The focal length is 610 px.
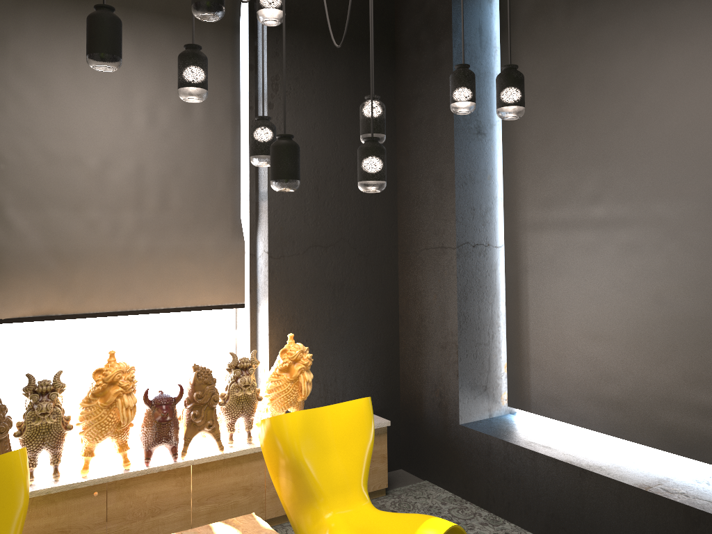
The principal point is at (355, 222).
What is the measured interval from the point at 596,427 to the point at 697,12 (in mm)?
2462

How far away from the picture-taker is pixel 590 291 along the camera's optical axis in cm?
383

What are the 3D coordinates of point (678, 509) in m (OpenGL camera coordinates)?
(1.53, -1.36, -2.91)

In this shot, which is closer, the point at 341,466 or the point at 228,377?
the point at 341,466

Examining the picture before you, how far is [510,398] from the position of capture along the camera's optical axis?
4.39 metres

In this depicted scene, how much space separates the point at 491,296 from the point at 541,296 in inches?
15.1

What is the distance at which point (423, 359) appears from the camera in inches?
179

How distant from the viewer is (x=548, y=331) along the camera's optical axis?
13.5 feet

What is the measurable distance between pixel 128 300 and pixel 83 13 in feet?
6.02

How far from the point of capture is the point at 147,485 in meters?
3.38

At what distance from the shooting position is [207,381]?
352 cm

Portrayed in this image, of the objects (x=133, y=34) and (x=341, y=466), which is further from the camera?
(x=133, y=34)

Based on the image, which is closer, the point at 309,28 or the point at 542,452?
the point at 542,452

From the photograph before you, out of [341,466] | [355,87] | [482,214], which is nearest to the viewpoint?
[341,466]

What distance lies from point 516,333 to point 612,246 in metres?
0.99

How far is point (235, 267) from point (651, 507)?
9.40ft

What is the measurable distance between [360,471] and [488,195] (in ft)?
7.02

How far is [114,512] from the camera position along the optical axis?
328cm

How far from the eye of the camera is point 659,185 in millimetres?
3459

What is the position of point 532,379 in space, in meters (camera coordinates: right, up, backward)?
(1.21, -1.08, -4.22)

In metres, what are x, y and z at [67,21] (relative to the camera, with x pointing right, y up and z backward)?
(-1.80, 1.25, -3.82)

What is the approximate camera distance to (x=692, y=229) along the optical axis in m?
3.30

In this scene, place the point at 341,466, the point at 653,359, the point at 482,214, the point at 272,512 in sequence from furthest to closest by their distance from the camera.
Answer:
the point at 482,214 → the point at 272,512 → the point at 653,359 → the point at 341,466
